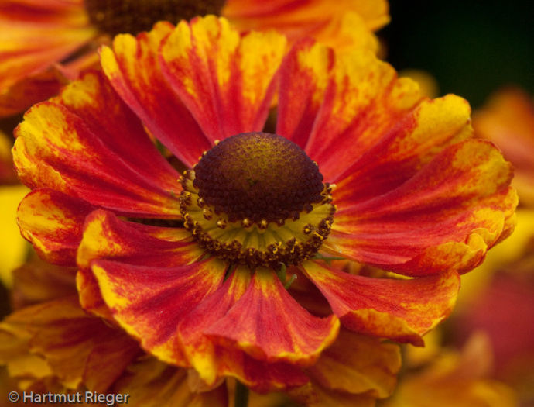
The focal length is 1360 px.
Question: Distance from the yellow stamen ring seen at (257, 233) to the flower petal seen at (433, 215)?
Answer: I get 2.0 centimetres.

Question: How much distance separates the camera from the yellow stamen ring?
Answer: The depth is 14.7 centimetres.

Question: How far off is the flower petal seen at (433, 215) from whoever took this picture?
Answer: Maybe 14.9 centimetres.

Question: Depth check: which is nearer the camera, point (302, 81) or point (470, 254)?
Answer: That would be point (470, 254).

